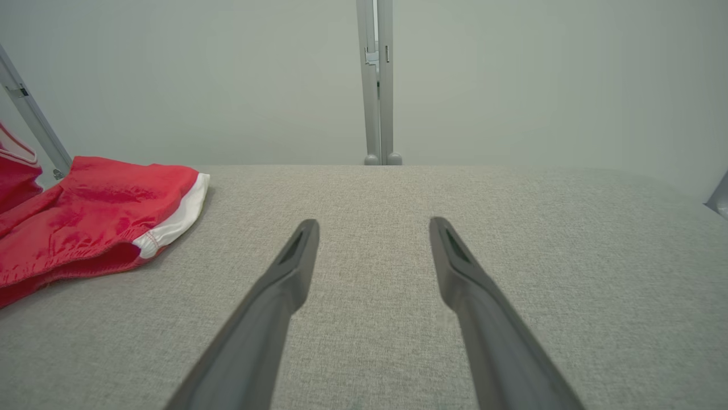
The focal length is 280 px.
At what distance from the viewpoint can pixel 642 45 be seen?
54.1 cm

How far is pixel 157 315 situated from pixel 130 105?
76.1 cm

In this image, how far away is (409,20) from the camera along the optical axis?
579 mm

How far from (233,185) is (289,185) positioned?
80mm

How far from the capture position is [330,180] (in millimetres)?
383

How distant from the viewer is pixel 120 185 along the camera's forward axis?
12.51 inches

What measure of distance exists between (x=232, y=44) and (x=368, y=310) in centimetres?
68.0

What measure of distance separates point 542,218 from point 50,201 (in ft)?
1.85

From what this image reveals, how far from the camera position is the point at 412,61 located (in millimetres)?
615

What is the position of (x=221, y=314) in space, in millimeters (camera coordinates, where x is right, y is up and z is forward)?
(-105, -83, 207)

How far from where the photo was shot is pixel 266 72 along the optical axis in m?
0.65

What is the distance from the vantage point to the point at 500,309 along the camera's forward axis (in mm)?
70

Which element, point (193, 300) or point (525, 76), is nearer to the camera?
point (193, 300)

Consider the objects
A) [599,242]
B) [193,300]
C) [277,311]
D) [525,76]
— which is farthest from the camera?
[525,76]

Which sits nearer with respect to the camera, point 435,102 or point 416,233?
point 416,233

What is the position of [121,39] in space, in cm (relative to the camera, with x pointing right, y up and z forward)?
(-57.2, 38.9, 63.8)

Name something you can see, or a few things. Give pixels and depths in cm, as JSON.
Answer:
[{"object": "garment", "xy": [96, 211], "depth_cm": 31.0}]

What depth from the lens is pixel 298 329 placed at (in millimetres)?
193
